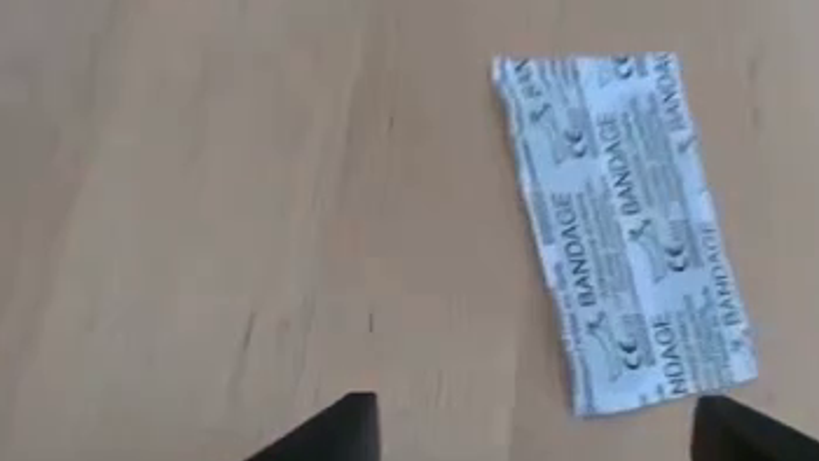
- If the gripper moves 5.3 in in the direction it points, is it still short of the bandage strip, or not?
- no
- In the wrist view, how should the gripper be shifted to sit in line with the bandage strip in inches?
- 1 in right, then 0 in up
